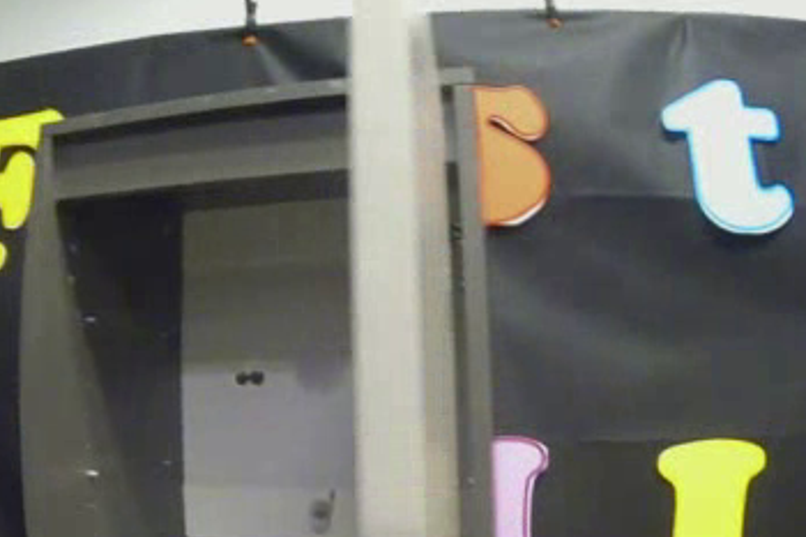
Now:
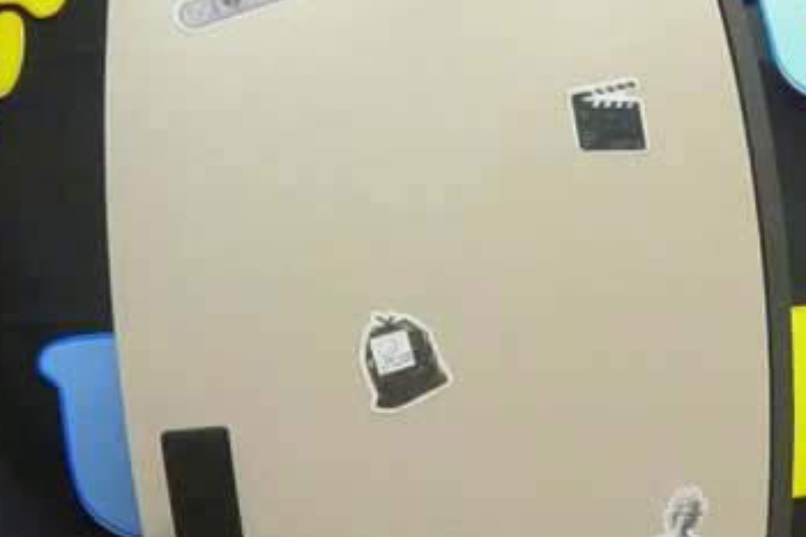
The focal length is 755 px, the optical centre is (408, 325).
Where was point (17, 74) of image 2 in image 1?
[27, 209]
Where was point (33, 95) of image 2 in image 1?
[39, 227]
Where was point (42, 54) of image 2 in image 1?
[48, 192]
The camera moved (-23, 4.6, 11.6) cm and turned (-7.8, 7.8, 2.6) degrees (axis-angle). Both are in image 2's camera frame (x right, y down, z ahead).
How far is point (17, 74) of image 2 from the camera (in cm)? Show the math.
In image 1: (27, 209)
Lens distortion: too large to triangulate
Estimated depth ≈ 75.6 cm
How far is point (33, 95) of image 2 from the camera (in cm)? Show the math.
In image 1: (39, 227)
Lens distortion: too large to triangulate
Estimated depth ≈ 75.9 cm
